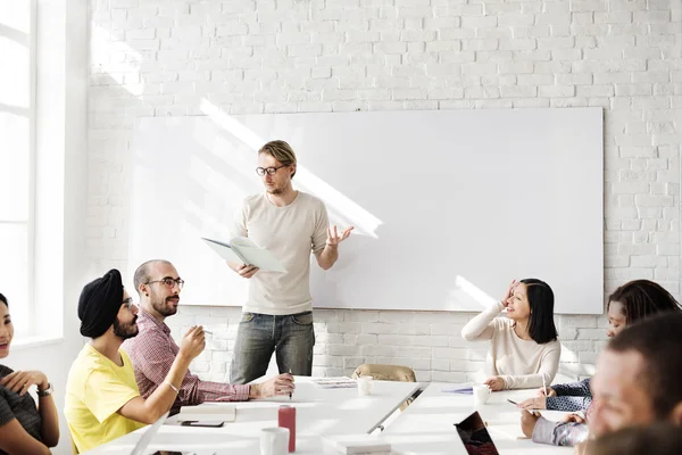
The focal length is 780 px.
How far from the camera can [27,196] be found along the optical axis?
5234mm

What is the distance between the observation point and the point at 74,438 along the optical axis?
9.29 ft

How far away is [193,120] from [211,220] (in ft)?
2.29

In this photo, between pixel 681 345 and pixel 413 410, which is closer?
pixel 681 345

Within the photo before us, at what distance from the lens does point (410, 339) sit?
16.5 ft

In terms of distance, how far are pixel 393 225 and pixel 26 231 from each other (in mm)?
2451

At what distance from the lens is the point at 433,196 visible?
4.97 metres

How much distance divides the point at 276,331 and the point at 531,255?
164 cm

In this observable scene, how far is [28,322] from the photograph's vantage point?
17.2 feet

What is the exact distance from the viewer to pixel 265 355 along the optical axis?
15.6ft

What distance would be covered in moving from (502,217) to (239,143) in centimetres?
180

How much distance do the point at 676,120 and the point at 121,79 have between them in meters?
3.67

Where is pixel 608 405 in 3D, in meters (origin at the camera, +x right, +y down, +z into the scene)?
(0.31, 0.20, 0.90)

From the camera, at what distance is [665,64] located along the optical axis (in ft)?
15.6

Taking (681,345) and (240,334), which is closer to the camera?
(681,345)

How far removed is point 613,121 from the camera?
4.81 metres

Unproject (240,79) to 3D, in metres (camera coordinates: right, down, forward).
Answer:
(-0.68, -1.00, 5.28)

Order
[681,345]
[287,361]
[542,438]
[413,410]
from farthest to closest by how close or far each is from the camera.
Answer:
[287,361]
[413,410]
[542,438]
[681,345]

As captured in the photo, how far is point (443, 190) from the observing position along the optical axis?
4965mm

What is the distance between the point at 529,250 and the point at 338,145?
1.39 meters

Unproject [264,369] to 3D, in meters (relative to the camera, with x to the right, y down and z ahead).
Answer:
(-0.47, 0.87, 4.79)

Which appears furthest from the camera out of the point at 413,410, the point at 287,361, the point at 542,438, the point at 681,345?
the point at 287,361
